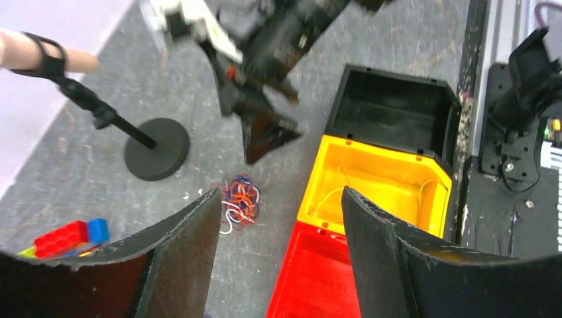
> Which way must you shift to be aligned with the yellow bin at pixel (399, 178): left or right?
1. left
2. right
2
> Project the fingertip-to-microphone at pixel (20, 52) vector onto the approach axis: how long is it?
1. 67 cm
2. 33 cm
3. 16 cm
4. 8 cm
3
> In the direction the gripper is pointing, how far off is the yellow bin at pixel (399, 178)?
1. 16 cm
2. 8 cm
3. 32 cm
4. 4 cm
1
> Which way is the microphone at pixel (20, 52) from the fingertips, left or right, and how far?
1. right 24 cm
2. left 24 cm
2
